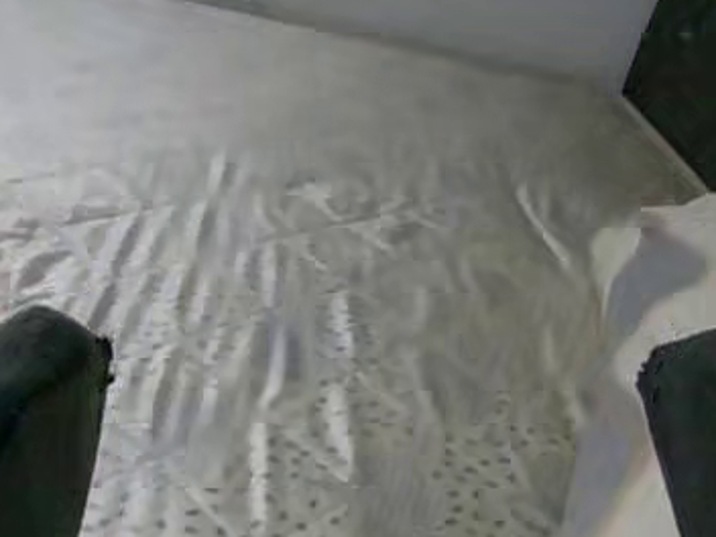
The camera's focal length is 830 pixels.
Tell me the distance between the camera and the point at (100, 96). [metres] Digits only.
1.055
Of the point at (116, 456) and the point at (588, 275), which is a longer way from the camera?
point at (588, 275)
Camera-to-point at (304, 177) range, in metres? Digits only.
0.992
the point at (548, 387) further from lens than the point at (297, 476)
yes
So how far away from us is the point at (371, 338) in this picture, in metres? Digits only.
0.748
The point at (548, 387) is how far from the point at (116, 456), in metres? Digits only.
0.390
